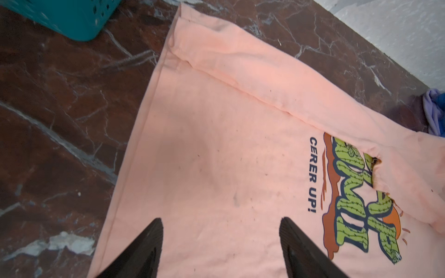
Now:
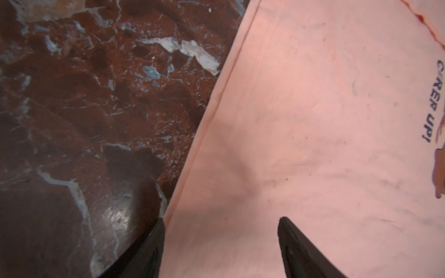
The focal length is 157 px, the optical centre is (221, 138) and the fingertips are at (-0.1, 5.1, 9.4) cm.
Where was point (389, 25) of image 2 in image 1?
[261, 129]
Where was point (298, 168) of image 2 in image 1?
out of view
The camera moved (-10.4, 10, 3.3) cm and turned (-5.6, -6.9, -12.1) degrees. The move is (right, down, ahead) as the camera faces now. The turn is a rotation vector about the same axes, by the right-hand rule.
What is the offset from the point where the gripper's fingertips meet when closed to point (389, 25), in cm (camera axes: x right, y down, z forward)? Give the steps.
In image 1: (261, 129)
Lens distortion: small
Without the rotation = (261, 129) rotated by (5.6, 6.9, 12.1) degrees = (285, 124)
Disparity in x = 285 − 389 = -104 px
Pixels from centre = 285 − 221 = 64 px
Depth = (focal length × move right − pixels from centre × move ahead) / disparity = (157 × (-10.4) − 64 × 3.3) / (-104) = (-1632.8 − 211.2) / (-104) = -1844 / (-104) = 17.7 cm
Right of the camera ≈ 19.1 cm
Down from the camera ≈ -12.0 cm
Offset = (right, down, depth) − fingertips = (19.1, -12.0, 17.7) − (-0.1, 5.1, 9.4) = (19.2, -17.1, 8.3) cm
Is that point where the fingertips would close? no
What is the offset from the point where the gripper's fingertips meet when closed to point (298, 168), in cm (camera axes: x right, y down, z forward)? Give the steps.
In image 1: out of view, so can't triangulate
Estimated depth ≈ 13.2 cm
Right of the camera = (x − centre x) × depth / focal length = (298 − 221) × 13.2 / 157 = 6.5 cm
Down from the camera = (y − centre y) × depth / focal length = (168 − 138) × 13.2 / 157 = 2.5 cm
Offset = (right, down, depth) − fingertips = (6.5, 2.5, 13.2) − (-0.1, 5.1, 9.4) = (6.6, -2.6, 3.8) cm
Is that point where the fingertips would close? no
